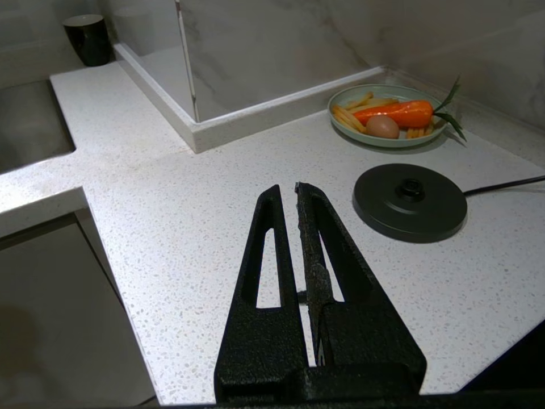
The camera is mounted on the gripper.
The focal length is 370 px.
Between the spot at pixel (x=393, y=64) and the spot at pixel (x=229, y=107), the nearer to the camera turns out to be the spot at pixel (x=229, y=107).
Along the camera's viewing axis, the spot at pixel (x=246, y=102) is 591 millimeters out.
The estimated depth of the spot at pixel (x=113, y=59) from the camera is 879 millimeters.
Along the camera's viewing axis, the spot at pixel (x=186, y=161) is 564 millimeters out.
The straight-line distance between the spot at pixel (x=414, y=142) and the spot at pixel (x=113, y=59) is 726 millimeters.
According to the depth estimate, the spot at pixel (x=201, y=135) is 566 millimeters from the camera.
